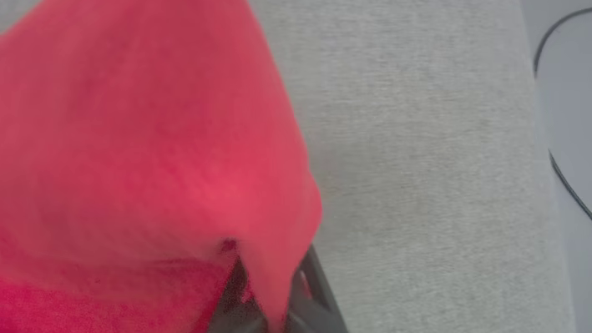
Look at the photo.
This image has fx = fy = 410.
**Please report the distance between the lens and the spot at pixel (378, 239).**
About 21.8 cm

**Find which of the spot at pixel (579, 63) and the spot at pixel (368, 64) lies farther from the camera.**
The spot at pixel (579, 63)

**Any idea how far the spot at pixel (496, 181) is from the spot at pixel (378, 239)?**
About 8.0 cm

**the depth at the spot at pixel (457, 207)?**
About 23.3 cm

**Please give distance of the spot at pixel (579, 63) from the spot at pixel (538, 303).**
About 67.5 cm

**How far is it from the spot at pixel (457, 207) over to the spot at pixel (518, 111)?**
About 7.5 cm

